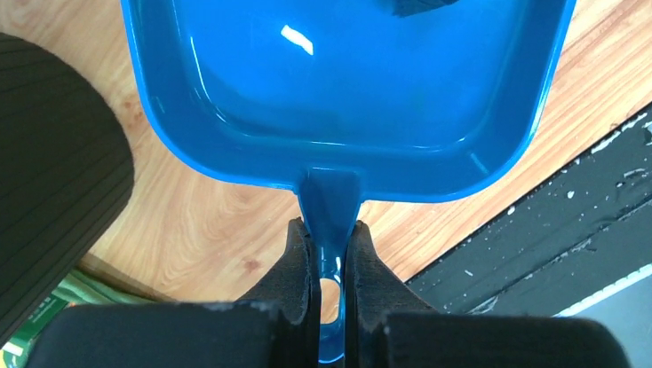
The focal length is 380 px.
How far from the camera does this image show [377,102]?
12.6 centimetres

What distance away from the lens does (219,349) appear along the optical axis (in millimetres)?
31

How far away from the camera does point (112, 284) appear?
0.415 metres

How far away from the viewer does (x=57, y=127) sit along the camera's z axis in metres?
0.259

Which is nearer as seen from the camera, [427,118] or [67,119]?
[427,118]

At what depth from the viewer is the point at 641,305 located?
323 mm

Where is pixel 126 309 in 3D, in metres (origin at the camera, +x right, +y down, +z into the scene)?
(-0.017, 0.011, 0.034)

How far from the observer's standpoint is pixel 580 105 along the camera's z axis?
9.98 inches

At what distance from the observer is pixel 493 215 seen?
1.003 feet

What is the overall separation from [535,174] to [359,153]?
209mm

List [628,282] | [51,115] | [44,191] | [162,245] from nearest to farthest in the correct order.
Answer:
[44,191], [51,115], [628,282], [162,245]

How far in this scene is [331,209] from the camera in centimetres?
12.5

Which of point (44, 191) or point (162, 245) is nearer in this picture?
point (44, 191)

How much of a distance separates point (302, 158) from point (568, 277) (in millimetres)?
299

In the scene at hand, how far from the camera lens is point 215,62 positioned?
0.127m

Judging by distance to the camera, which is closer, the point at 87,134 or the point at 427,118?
the point at 427,118

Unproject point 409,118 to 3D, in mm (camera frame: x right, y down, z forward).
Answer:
(28, -22, 127)

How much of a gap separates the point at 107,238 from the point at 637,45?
460mm

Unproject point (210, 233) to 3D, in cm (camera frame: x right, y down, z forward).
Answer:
(-10.7, 4.6, 36.0)

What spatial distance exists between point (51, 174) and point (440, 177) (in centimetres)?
24.4

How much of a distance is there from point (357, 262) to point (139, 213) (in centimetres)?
31.9

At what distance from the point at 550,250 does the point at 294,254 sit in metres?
0.285

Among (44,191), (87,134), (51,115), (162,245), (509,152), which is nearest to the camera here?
(509,152)
